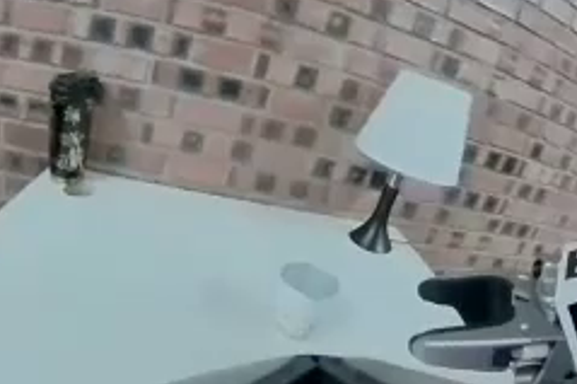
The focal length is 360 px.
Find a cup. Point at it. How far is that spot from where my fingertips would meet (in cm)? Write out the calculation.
Where the fingertips would meet: pixel (337, 357), depth ≈ 11.0 cm
Cup: pixel (305, 288), depth ≈ 44.1 cm
Forward = object depth − fingertip depth = 44.1 − 11.0 = 33.1 cm
Right of the fingertips ≈ -1.6 cm
Down from the fingertips ≈ 6.9 cm
Straight-line distance = √(forward² + right² + down²) = √(33.1² + (-1.6)² + 6.9²) = 33.8 cm
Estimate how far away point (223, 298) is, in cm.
49.0
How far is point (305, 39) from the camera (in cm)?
69.1
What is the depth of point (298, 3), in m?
0.660
